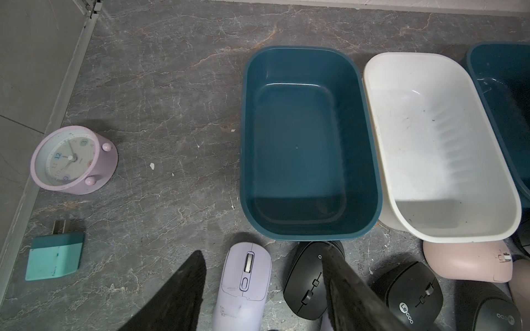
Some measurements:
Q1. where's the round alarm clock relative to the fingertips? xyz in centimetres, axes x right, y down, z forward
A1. (-25.6, -4.9, 15.4)

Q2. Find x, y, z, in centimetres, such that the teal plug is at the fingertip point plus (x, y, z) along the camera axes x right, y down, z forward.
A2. (-24.5, 5.9, 12.0)

